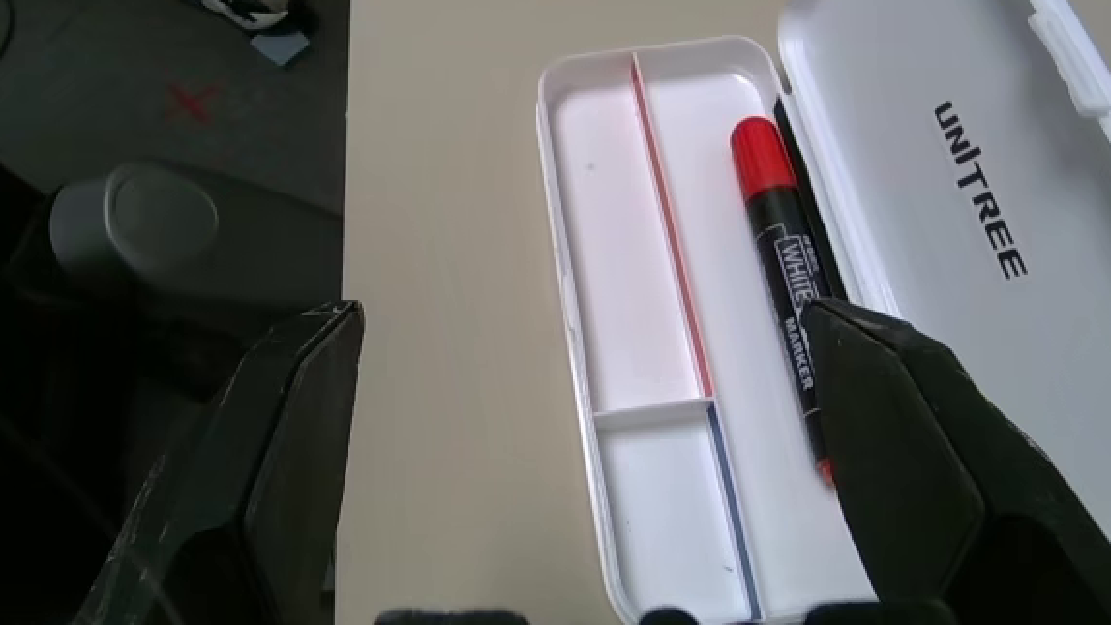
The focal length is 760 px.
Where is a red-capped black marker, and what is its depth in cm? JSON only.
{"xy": [796, 279], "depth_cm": 23.1}
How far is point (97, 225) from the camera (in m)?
0.386
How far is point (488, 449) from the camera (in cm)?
22.9
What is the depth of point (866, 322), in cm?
10.5
